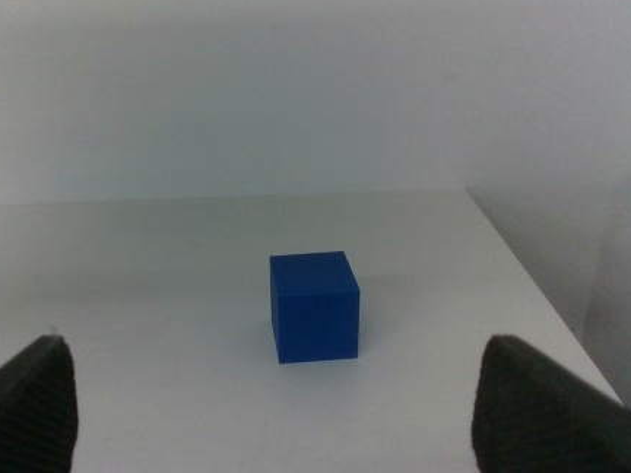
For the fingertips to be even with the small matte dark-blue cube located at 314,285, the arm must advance 25.7 cm.
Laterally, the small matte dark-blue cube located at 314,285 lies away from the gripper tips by 3.6 cm to the right.
